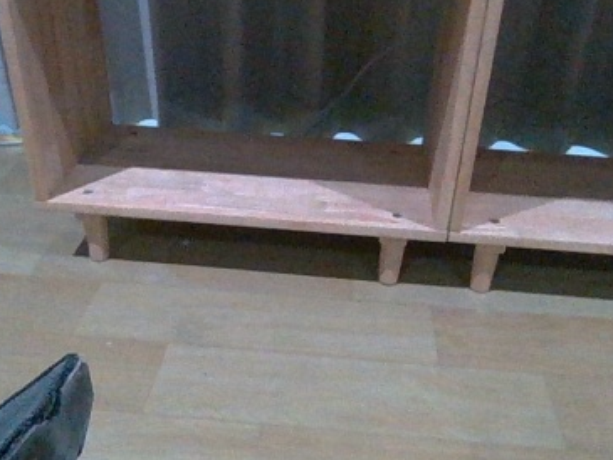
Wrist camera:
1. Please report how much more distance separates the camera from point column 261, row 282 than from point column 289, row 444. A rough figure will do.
Approx. 26 centimeters.
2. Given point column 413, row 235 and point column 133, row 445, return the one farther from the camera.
Point column 413, row 235.
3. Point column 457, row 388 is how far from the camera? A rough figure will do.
Approx. 83 centimeters.
